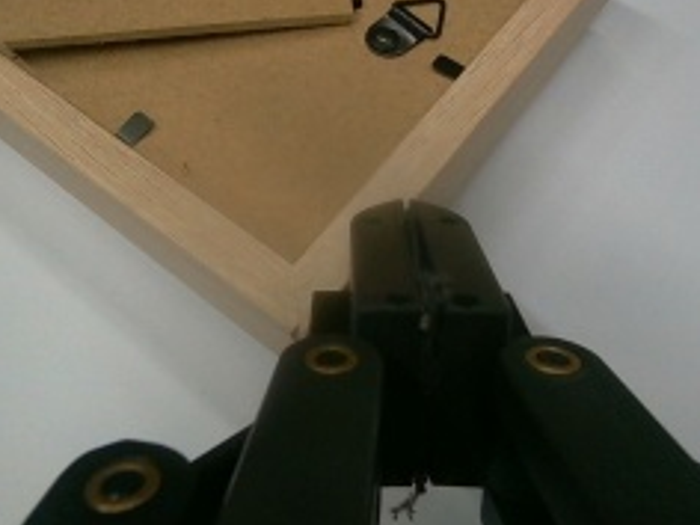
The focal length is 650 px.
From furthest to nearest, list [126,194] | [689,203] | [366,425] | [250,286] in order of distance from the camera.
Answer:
1. [689,203]
2. [126,194]
3. [250,286]
4. [366,425]

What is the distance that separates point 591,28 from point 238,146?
103mm

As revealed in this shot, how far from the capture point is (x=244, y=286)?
10.1cm

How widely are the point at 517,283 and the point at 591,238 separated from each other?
0.02m

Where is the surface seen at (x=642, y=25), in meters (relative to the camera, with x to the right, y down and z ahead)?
(0.078, -0.063, 0.169)

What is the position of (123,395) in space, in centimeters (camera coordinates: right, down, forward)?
(-4.4, 2.6, 12.5)

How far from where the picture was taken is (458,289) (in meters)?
0.08

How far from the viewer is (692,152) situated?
0.15m

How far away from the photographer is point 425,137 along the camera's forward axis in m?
0.12

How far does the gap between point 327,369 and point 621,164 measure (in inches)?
4.28

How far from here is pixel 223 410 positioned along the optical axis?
125mm

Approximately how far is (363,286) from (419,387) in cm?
1.4

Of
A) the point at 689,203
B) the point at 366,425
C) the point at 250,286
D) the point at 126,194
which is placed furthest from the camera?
the point at 689,203

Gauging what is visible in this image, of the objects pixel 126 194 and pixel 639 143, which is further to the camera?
pixel 639 143

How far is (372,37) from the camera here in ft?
0.48

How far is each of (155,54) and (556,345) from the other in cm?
11.3

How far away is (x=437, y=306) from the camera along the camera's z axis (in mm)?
74

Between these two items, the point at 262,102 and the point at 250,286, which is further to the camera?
the point at 262,102

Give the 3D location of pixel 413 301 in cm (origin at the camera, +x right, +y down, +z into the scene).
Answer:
(0.7, 0.4, 7.6)

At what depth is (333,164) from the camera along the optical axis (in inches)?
4.78

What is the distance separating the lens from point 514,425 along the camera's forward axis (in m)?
0.07

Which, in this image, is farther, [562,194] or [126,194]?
[562,194]
